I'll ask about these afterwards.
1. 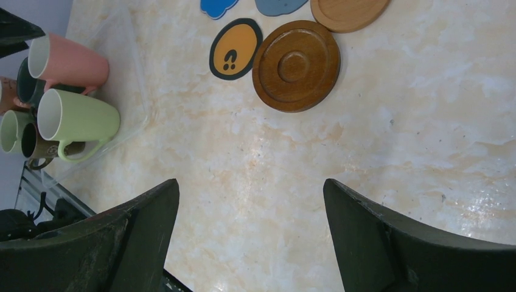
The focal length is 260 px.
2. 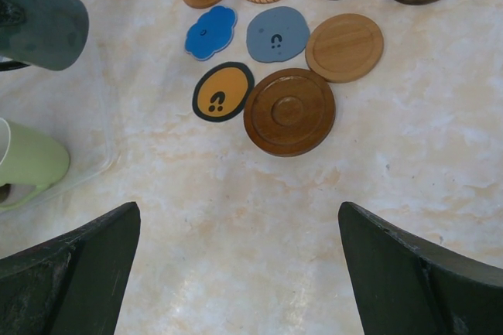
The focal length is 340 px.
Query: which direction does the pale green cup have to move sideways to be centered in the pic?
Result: right
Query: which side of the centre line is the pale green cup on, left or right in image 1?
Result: left
